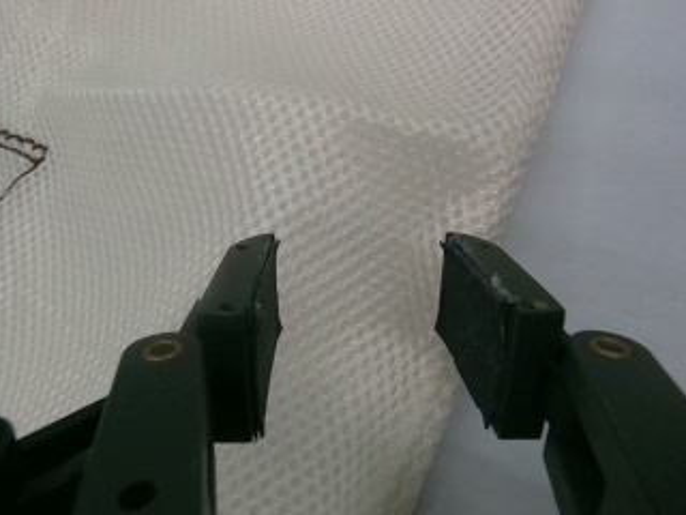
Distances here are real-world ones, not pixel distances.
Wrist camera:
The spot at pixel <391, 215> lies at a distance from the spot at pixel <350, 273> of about 1.8 cm.
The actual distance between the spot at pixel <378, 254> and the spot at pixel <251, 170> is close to 4.5 cm.
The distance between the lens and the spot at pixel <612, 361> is 6.8 cm.
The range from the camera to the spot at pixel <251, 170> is 13.1 cm.
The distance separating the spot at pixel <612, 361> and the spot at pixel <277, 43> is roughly 16.2 cm.
